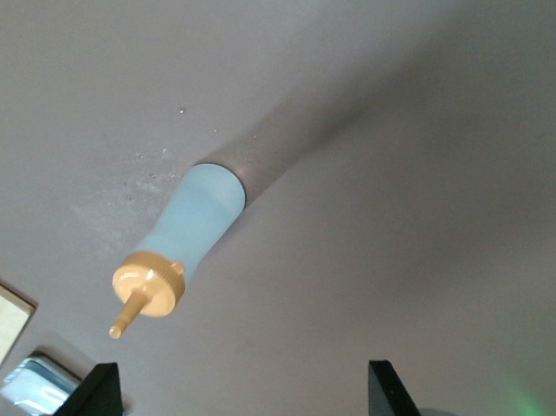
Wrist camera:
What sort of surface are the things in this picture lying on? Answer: They are on a plain, smooth grey surface.
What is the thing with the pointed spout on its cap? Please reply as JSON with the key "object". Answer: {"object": "squeeze bottle"}
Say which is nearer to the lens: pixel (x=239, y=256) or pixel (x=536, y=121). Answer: pixel (x=536, y=121)
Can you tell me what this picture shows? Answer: A light blue squeeze bottle with a yellowish-orange nozzle cap lies on a grey surface, with a couple of partly visible items at the left edge and dark gripper tips at the bottom.
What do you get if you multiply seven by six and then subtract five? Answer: Thirty-seven
